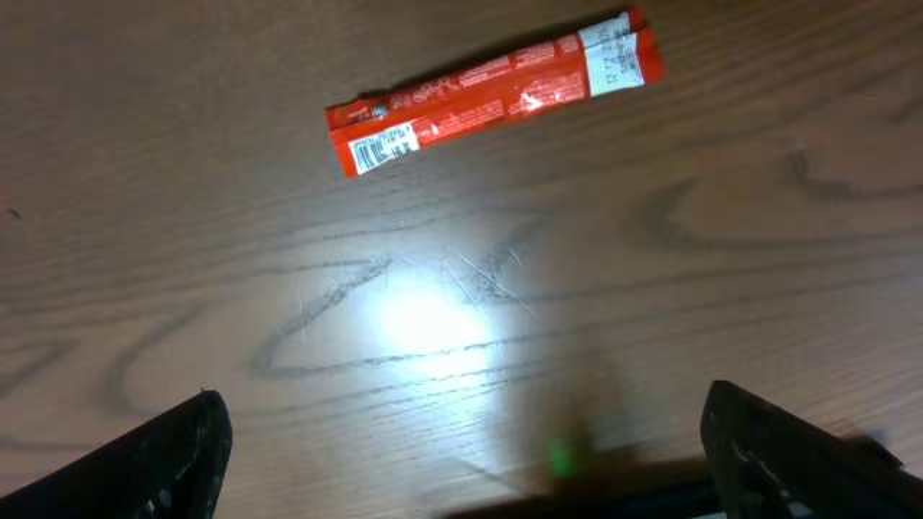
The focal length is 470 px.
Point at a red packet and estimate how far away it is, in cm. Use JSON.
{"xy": [597, 62], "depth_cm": 21.2}
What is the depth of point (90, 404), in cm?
28.3
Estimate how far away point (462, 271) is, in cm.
25.5
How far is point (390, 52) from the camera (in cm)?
21.6
